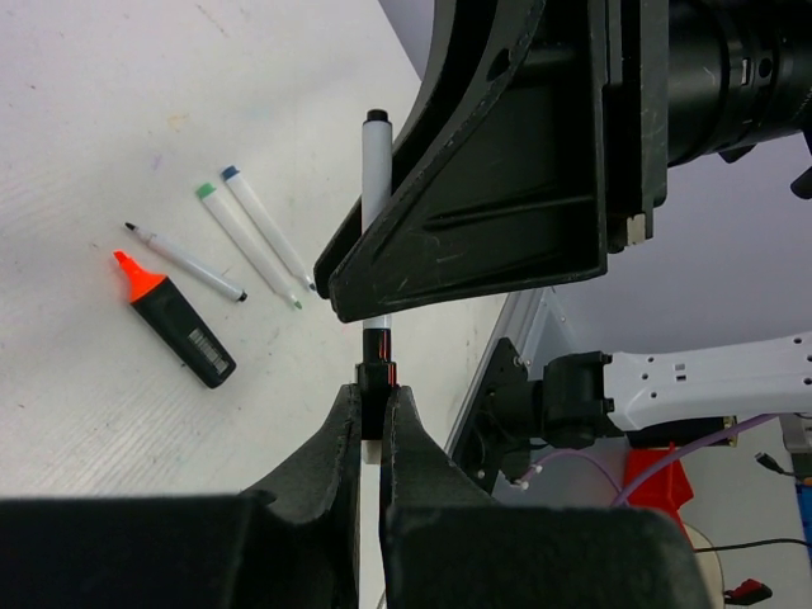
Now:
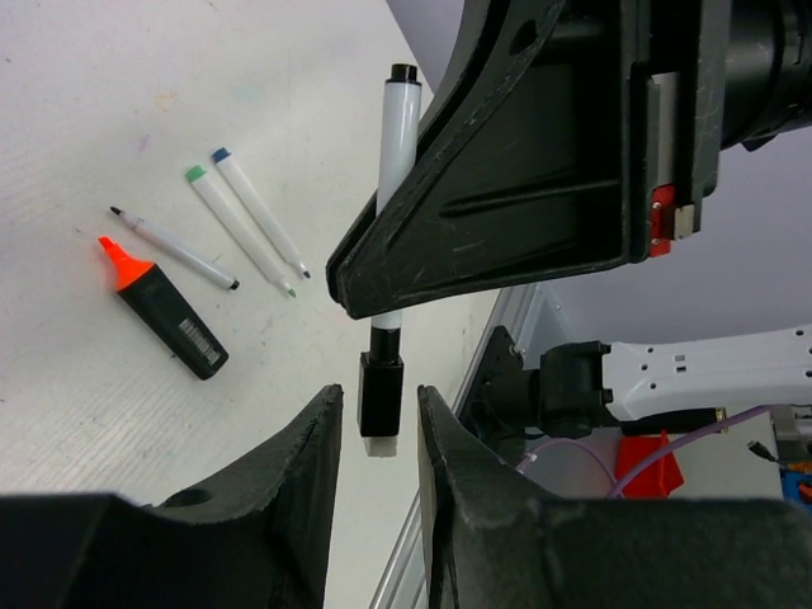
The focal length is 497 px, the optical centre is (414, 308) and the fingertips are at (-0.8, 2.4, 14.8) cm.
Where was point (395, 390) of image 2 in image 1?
[385, 392]
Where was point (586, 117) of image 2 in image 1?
[560, 136]
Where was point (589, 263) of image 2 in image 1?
[566, 273]
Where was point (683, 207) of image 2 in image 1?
[634, 216]
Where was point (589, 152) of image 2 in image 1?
[567, 169]
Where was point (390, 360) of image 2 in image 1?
[382, 362]
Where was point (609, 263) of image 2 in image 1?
[586, 273]
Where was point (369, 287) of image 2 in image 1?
[357, 294]
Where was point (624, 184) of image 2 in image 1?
[599, 199]
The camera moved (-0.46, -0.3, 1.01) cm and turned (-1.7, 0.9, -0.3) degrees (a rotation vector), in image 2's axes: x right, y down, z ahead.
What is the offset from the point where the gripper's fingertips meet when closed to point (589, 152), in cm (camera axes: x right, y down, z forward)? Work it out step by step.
In image 1: (567, 169)
Lens distortion: small
With the camera's turn undone = (567, 169) rotated by (1.7, -0.9, 0.3) degrees = (561, 154)
Shift in x = 561 - 589 = -28 px
Pixels from centre = 561 - 414 = 147 px
Depth = (focal length × move right - pixels from centre × move ahead) / shift = (497 × (-0.46) - 147 × 1.01) / (-28) = (-228.62 - 148.47) / (-28) = -377.09 / (-28) = 13.5 cm
Right of the camera = (x - centre x) × depth / focal length = (589 - 414) × 13.5 / 497 = 4.8 cm
Down from the camera = (y - centre y) × depth / focal length = (152 - 308) × 13.5 / 497 = -4.2 cm
From the fingertips = (right, down, depth) - fingertips = (4.8, -4.2, 13.5) - (-0.8, 2.4, 14.8) = (5.6, -6.6, -1.3) cm
Would the fingertips close on that exact spot? no
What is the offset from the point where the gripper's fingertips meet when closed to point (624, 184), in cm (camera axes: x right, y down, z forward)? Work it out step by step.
In image 1: (599, 199)
Lens distortion: small
With the camera's turn undone = (599, 199) rotated by (1.7, -0.9, 0.3) degrees = (592, 185)
Shift in x = 592 - 624 = -32 px
Pixels from centre = 592 - 414 = 178 px
Depth = (focal length × move right - pixels from centre × move ahead) / shift = (497 × (-0.46) - 178 × 1.01) / (-32) = (-228.62 - 179.78) / (-32) = -408.4 / (-32) = 12.8 cm
Right of the camera = (x - centre x) × depth / focal length = (624 - 414) × 12.8 / 497 = 5.4 cm
Down from the camera = (y - centre y) × depth / focal length = (184 - 308) × 12.8 / 497 = -3.2 cm
From the fingertips = (right, down, depth) - fingertips = (5.4, -3.2, 12.8) - (-0.8, 2.4, 14.8) = (6.2, -5.6, -2.0) cm
Would the fingertips close on that exact spot? no
